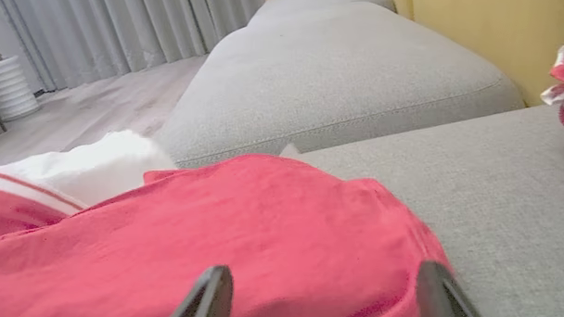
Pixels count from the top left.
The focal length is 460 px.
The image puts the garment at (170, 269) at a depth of 226mm.
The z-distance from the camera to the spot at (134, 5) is 3747mm.
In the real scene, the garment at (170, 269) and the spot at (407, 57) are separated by 626mm, point to point.
